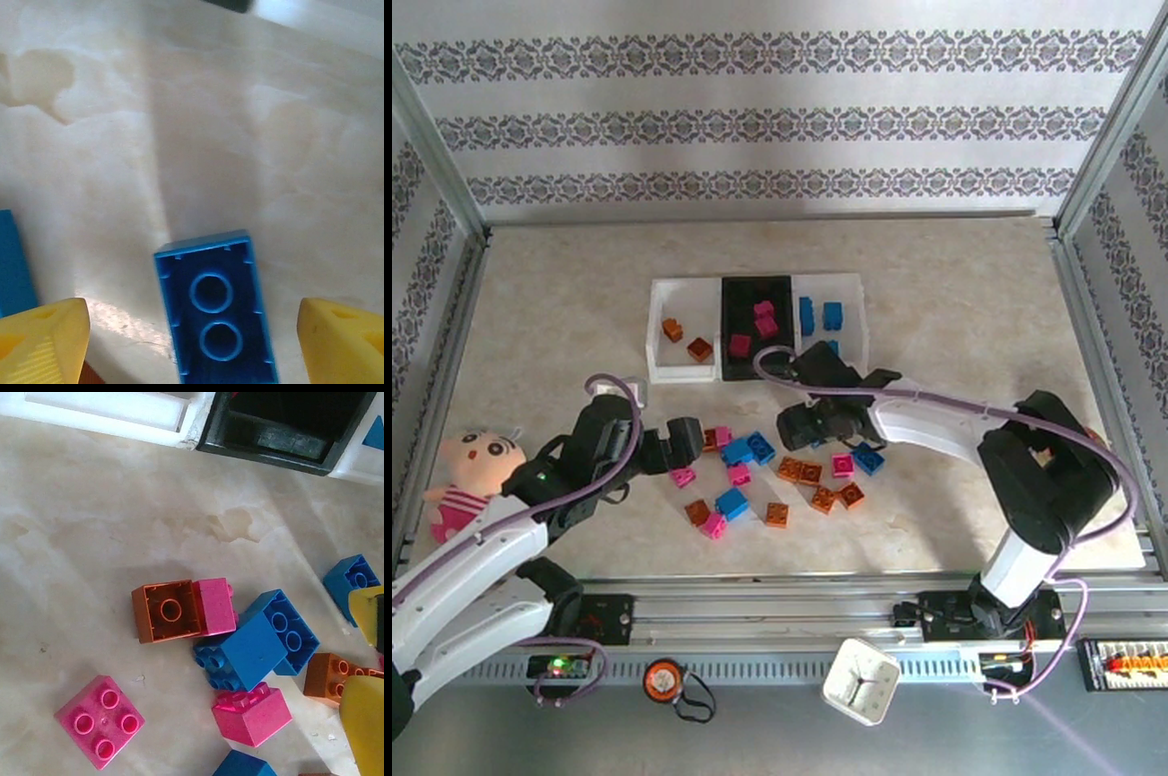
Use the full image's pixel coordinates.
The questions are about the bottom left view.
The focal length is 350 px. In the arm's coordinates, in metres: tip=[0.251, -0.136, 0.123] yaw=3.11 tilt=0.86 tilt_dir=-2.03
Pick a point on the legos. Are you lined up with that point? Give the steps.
Legos: at (253, 650)
Spot straight below the gripper: (72, 683)
Error right in the picture: about 0.095 m
Error up in the picture: about 0.019 m
Picture right, in the arm's axes = (cos(yaw), sin(yaw)) = (cos(3.11), sin(3.11)) = (-1.000, 0.032)
Picture up, in the arm's axes = (-sin(yaw), cos(yaw)) = (-0.032, -1.000)
Move = error right * picture right + error up * picture up = 0.095 * (-1.000, 0.032) + 0.019 * (-0.032, -1.000) = (-0.096, -0.016) m
Target = tip + move = (0.251, -0.136) + (-0.096, -0.016) = (0.155, -0.152) m
Distance to move = sqrt((-0.096)^2 + (-0.016)^2) = 0.097 m
Lined up (within 0.02 m)? 0.097 >= 0.02, so no
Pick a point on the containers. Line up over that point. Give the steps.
Containers: at (105, 408)
Spot straight below the gripper: (72, 683)
Error right in the picture: about -0.003 m
Error up in the picture: about 0.149 m
Picture right, in the arm's axes = (cos(yaw), sin(yaw)) = (cos(3.11), sin(3.11)) = (-1.000, 0.032)
Picture up, in the arm's axes = (-sin(yaw), cos(yaw)) = (-0.032, -1.000)
Move = error right * picture right + error up * picture up = -0.003 * (-1.000, 0.032) + 0.149 * (-0.032, -1.000) = (-0.002, -0.149) m
Target = tip + move = (0.251, -0.136) + (-0.002, -0.149) = (0.249, -0.285) m
Distance to move = sqrt((-0.002)^2 + (-0.149)^2) = 0.149 m
Lined up already (within 0.02 m)? 0.149 >= 0.02, so no
